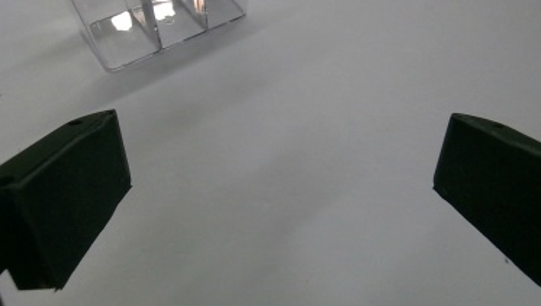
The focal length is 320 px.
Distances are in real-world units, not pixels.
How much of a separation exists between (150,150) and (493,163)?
183mm

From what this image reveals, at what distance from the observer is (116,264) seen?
0.545 feet

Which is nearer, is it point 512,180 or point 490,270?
point 512,180

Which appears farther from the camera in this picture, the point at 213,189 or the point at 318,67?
the point at 318,67

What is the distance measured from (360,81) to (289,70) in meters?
0.057

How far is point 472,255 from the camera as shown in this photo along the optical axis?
0.623 feet

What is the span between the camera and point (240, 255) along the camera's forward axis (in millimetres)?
176

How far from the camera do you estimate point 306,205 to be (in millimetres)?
195

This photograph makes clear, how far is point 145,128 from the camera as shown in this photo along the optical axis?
21.0 cm

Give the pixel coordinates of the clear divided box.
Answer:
[155,18]

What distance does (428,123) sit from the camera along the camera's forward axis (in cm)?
23.7

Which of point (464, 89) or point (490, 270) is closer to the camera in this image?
point (490, 270)

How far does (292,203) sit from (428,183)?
0.310 ft

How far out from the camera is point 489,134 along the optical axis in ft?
0.243

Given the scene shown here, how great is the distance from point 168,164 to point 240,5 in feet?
0.497

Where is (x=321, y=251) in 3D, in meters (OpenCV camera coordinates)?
(0.029, 0.057, 0.182)

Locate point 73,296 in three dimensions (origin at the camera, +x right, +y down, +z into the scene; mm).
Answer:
(-100, 73, 156)

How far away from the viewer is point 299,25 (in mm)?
277
